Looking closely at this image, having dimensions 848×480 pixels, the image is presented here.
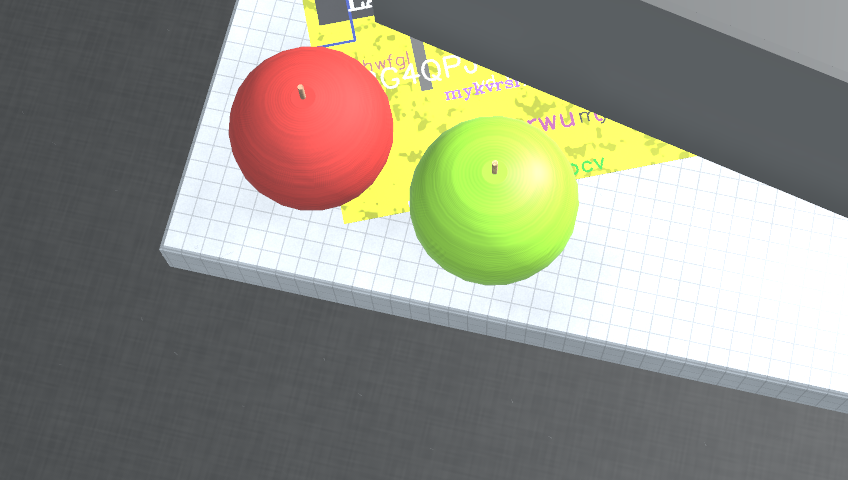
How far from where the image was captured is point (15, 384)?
1503mm

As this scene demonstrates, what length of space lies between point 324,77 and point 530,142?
95mm

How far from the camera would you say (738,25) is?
0.70 metres

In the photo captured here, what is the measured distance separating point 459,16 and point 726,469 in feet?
2.96

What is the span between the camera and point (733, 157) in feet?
2.19

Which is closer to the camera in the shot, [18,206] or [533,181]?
[533,181]

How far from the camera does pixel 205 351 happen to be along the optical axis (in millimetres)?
1508

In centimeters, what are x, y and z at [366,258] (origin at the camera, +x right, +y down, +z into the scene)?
(-2.7, 0.9, 67.2)

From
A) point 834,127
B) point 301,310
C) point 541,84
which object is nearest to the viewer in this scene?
point 834,127

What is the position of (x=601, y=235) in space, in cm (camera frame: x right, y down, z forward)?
(8.3, -0.2, 67.2)

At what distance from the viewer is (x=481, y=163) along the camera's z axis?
611 mm

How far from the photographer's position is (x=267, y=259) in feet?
2.21

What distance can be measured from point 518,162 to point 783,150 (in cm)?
12.3

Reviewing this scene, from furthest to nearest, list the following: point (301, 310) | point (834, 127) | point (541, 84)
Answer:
point (301, 310)
point (541, 84)
point (834, 127)

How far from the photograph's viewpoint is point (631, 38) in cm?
60.9

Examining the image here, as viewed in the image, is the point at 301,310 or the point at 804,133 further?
the point at 301,310

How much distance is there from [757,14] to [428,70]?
164 mm

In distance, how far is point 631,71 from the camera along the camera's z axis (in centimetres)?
63.6

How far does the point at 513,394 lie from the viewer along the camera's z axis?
4.862ft

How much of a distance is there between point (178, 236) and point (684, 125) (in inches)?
9.56

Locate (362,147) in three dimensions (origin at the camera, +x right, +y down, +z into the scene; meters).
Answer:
(-0.027, -0.041, 0.631)

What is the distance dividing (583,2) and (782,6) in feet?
0.50

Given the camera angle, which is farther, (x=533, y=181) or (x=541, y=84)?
(x=541, y=84)
